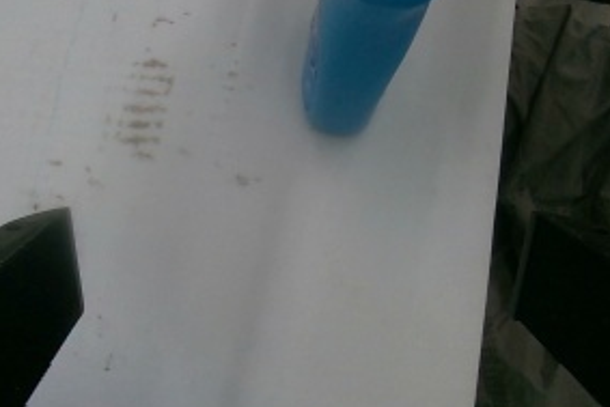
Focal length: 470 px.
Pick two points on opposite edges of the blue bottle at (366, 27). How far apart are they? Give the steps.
Real span ≈ 4.6 cm
Edges: (319, 0), (407, 51)
Apparent span = √((407 − 319)² + (51 − 0)²) = 102 px
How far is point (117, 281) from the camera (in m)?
0.30
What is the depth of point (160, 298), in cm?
29.3
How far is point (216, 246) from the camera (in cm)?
29.8
